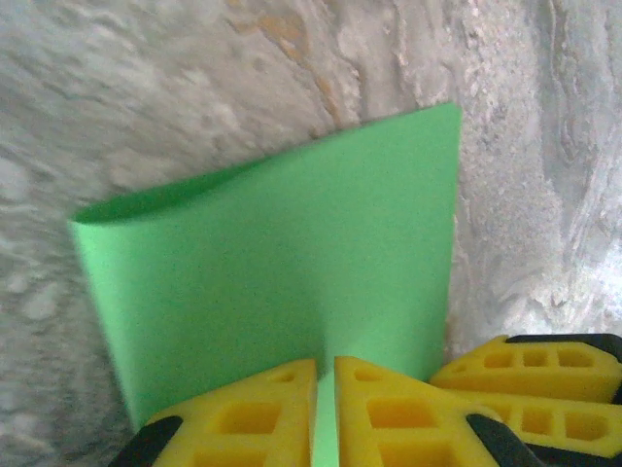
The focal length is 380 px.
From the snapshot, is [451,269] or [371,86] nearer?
[371,86]

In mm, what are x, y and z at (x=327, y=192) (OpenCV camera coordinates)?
(2, -9, 79)

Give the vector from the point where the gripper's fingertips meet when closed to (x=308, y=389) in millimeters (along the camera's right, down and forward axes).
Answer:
(-3, -5, -20)

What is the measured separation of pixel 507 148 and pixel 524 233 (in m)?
0.051

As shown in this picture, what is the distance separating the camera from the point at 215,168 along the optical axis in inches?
2.45

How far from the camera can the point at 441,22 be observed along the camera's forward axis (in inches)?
3.54

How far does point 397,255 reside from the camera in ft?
0.339

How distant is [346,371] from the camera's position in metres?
0.079

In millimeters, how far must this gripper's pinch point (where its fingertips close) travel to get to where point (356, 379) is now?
19

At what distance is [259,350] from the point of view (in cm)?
7.8

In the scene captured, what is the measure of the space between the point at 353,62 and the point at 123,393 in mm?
73

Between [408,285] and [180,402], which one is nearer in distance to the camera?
[180,402]

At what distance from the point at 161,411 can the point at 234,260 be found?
0.095 feet

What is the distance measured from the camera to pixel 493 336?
17.4 centimetres

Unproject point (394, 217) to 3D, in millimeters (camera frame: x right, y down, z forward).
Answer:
(20, -4, 97)

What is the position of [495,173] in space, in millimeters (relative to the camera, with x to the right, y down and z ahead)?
(61, -21, 130)

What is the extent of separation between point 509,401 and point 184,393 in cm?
9.8

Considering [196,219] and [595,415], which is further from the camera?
[595,415]

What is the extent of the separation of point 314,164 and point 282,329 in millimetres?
35

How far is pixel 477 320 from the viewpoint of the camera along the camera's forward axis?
0.156 m

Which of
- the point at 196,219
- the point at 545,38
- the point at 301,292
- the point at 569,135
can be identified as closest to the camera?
the point at 196,219

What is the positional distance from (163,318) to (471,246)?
4.24 inches

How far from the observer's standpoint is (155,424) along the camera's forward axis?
6.1 centimetres

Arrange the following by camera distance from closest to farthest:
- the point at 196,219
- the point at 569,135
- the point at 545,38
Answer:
the point at 196,219 → the point at 545,38 → the point at 569,135

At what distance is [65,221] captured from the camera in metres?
0.050

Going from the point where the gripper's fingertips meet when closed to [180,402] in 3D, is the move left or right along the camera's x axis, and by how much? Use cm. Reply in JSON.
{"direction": "left", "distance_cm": 2.6}

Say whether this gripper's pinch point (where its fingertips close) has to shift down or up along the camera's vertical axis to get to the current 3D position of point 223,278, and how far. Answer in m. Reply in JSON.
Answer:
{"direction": "up", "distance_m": 0.027}
